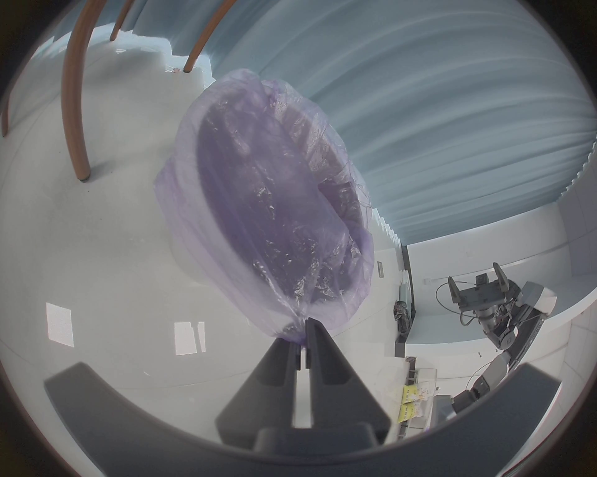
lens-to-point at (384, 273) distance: 45.5in
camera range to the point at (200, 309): 9.2in
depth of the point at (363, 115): 20.8in
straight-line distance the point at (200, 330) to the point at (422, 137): 40.8in
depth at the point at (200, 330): 8.8in
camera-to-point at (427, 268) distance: 75.9in
